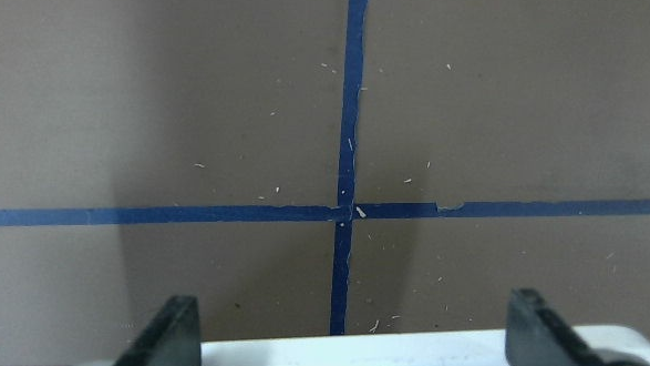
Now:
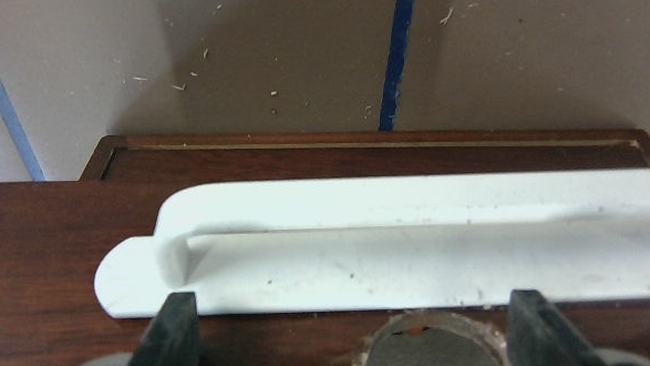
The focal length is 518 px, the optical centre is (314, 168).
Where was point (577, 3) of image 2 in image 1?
[480, 311]
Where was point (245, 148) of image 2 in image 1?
out of view
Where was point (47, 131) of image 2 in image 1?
out of view
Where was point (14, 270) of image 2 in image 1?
out of view
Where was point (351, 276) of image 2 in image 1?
out of view
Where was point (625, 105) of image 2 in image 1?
out of view
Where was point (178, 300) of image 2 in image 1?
on the gripper
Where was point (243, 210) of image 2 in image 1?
out of view
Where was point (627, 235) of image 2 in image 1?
out of view
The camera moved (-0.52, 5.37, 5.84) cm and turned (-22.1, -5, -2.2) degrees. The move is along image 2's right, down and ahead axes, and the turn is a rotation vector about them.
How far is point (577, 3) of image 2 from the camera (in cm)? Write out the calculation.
In image 1: (480, 311)
Lens distortion: small
Corrected for the turn = (480, 311) rotated by (22.1, 5, 2.2) degrees = (524, 116)
Disparity in y = 116 − 3 = 113 px
Pixels from centre = 116 − 168 = -52 px
Depth = (focal length × move down − pixels from centre × move ahead) / disparity = (518 × 5.37 − (-52) × 5.84) / 113 = (2781.66 − (-303.68)) / 113 = 3085.34 / 113 = 27.3 cm
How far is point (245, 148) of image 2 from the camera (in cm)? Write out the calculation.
In image 1: out of view, so can't triangulate
Depth ≈ 32.1 cm
